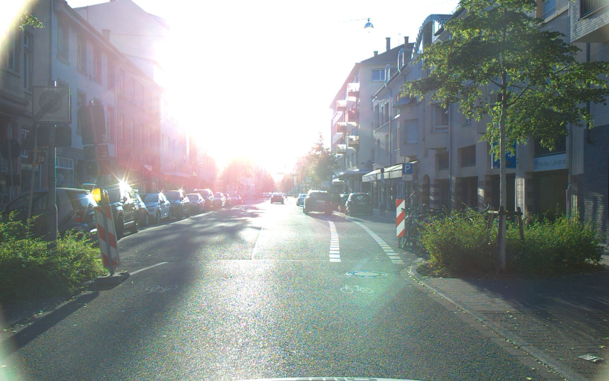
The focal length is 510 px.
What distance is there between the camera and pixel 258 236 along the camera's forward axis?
1740 cm

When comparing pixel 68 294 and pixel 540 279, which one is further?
pixel 540 279

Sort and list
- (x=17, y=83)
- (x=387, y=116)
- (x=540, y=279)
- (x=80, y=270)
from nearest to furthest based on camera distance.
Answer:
1. (x=80, y=270)
2. (x=540, y=279)
3. (x=17, y=83)
4. (x=387, y=116)

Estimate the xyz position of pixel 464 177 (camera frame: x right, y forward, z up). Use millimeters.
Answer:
(8535, 28284, 490)

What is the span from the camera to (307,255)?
12377 mm

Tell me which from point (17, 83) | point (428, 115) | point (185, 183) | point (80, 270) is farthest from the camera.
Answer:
point (185, 183)

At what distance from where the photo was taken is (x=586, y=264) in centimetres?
1043

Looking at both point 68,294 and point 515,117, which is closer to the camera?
point 68,294

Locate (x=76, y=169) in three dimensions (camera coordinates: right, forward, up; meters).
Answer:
(-12.39, 27.21, 0.92)

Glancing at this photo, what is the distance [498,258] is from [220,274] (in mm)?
5239

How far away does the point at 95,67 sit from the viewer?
2989 centimetres

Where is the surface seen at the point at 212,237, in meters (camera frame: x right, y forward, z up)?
(-3.17, 16.78, -1.57)

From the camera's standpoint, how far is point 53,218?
11.6 meters

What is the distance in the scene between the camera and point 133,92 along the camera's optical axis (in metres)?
36.8

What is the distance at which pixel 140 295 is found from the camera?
779 centimetres

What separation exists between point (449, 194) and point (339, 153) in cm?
4626

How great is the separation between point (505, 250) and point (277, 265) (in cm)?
447

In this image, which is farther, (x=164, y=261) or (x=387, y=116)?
(x=387, y=116)

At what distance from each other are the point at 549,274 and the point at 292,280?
4.87 meters

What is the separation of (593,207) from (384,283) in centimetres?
1053

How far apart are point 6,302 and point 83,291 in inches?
45.7

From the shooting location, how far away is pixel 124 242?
15517 millimetres

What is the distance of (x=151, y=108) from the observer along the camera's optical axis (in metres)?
41.4
